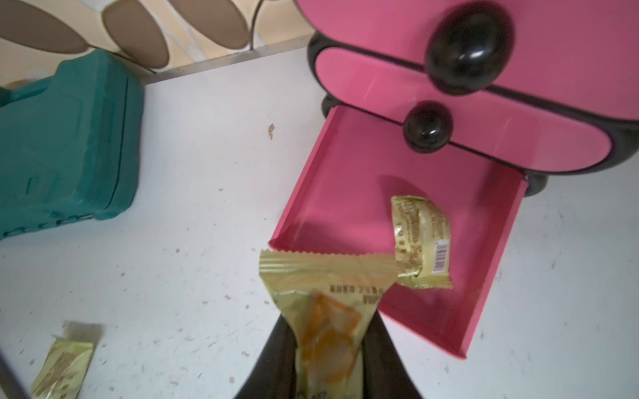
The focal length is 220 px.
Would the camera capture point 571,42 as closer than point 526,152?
Yes

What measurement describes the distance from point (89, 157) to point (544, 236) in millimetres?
468

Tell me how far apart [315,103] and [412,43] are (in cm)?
18.0

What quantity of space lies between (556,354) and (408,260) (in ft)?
0.47

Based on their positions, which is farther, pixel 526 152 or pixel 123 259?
pixel 123 259

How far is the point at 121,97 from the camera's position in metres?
0.28

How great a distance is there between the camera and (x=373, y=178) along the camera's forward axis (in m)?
0.23

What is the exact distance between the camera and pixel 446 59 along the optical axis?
8.8 centimetres

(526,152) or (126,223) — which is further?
(126,223)

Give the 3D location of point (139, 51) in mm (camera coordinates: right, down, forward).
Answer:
(-246, -179, 298)

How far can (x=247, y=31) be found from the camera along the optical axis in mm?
277

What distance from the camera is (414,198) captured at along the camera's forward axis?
0.19 metres

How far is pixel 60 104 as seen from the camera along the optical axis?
0.866 ft

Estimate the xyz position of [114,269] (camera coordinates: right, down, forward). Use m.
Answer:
(-0.245, 0.080, 0.261)

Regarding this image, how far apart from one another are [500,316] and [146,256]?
36.9 cm

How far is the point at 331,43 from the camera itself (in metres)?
0.14

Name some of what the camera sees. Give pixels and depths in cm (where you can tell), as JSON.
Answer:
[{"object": "open bottom drawer", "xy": [345, 194], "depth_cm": 23.1}, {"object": "yellow-green cookie", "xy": [321, 297]}]

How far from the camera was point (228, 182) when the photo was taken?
26.9cm
